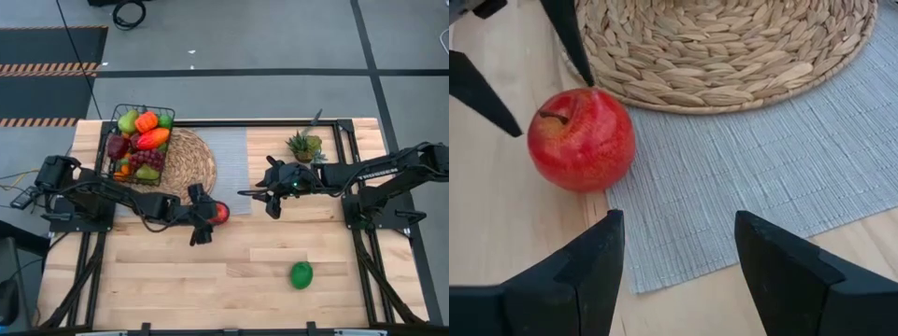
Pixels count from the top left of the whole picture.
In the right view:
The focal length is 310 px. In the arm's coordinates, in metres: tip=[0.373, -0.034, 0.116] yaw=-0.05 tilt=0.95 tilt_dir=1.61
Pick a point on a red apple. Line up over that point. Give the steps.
Red apple: at (581, 140)
Spot straight below the gripper: (693, 292)
Error right in the picture ≈ -0.067 m
Error up in the picture ≈ 0.084 m
Picture right, in the arm's axes = (cos(yaw), sin(yaw)) = (cos(-0.05), sin(-0.05)) = (0.999, -0.050)
Picture up, in the arm's axes = (-sin(yaw), cos(yaw)) = (0.050, 0.999)
Move = error right × picture right + error up × picture up = -0.067 × (0.999, -0.050) + 0.084 × (0.050, 0.999) = (-0.063, 0.087) m
New position = tip + move = (0.373, -0.034) + (-0.063, 0.087) = (0.310, 0.053) m
Length of the move = √((-0.063)² + 0.087²) = 0.107 m
Lined up already (within 0.02 m)? 0.107 ≥ 0.02, so no
